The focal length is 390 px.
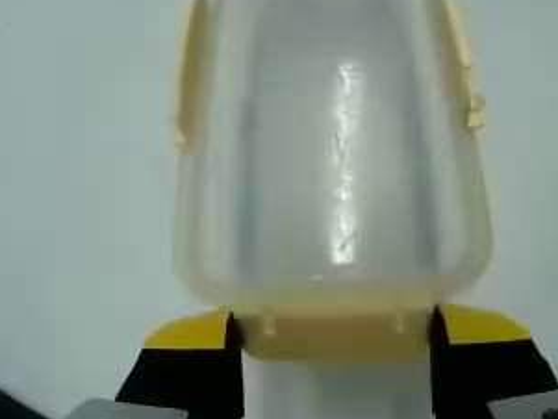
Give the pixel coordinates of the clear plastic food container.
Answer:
(332, 126)

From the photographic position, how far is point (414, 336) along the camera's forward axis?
0.366ft

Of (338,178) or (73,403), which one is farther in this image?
(73,403)

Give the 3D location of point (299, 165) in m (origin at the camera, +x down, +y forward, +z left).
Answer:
(-0.022, 0.198, -0.010)

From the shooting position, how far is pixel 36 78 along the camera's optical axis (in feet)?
0.966

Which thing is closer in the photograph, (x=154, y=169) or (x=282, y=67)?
(x=282, y=67)

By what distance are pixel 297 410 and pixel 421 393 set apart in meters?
0.070

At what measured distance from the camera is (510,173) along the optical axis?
0.214 m

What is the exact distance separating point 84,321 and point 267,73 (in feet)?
0.661

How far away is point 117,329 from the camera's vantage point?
0.766ft

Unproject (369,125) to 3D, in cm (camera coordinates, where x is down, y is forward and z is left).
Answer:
(-4.2, 19.3, -4.6)

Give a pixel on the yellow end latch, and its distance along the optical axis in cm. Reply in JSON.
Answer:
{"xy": [332, 332], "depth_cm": 11.6}

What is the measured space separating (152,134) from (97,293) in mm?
116

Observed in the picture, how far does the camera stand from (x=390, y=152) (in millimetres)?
188

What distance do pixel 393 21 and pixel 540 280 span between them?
178 mm

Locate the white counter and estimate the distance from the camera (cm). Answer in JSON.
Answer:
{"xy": [26, 164], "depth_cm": 27.4}

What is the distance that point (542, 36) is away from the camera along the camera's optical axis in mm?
228

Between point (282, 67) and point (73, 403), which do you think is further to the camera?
point (73, 403)

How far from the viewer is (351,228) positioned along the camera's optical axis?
0.617 feet

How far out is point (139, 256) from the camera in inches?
9.49
